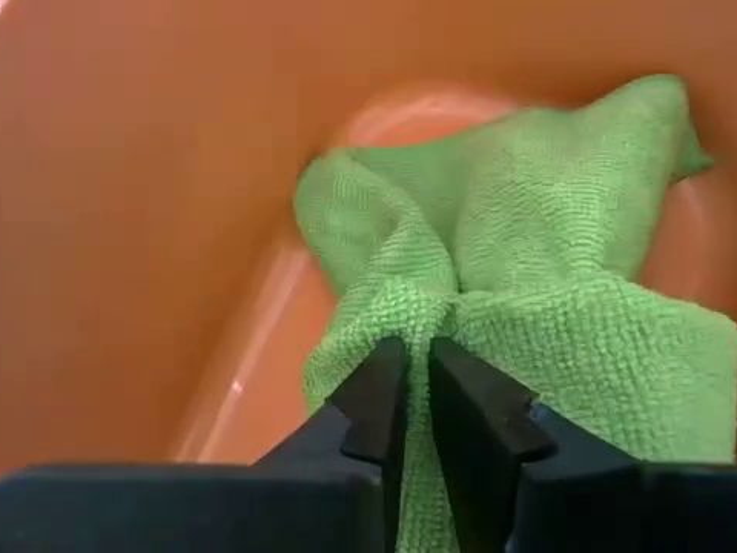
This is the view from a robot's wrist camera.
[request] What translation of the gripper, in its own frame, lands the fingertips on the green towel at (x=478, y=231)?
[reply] Right: 0.7 inches / up: 0.8 inches / forward: 1.5 inches
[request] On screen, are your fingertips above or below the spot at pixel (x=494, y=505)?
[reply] Above
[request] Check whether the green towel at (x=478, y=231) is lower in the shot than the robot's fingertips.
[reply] No
